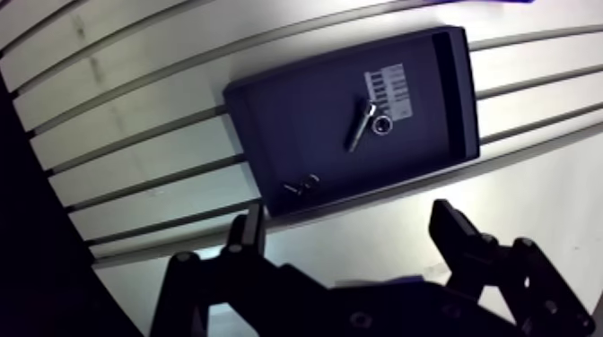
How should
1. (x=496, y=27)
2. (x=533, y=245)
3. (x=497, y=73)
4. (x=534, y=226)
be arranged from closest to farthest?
(x=533, y=245) < (x=496, y=27) < (x=497, y=73) < (x=534, y=226)

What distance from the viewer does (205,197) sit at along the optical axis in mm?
338

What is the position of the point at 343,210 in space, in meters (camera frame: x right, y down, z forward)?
(0.055, 0.038, 0.340)

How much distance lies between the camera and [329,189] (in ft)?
1.067

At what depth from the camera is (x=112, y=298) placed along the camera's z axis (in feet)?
1.288

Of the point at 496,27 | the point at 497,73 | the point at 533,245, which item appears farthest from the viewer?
the point at 497,73

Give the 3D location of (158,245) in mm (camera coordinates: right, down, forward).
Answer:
(-148, 83, 367)

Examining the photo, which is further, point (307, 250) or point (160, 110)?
point (307, 250)

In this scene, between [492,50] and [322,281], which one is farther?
[322,281]

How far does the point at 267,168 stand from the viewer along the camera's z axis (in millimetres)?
310

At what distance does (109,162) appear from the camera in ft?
1.049

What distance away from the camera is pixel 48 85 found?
28.2 cm

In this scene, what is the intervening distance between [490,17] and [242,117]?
253mm

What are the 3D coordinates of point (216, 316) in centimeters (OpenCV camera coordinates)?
(-9.0, 18.2, 39.8)

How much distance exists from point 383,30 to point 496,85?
5.23 inches

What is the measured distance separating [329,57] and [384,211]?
165 millimetres

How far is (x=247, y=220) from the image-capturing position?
0.149 meters

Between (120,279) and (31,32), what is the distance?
0.996 ft

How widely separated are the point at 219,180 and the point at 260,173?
5.2 cm

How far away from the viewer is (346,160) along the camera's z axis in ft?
1.042

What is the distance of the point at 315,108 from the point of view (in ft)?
0.971

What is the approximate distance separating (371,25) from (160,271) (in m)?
0.339
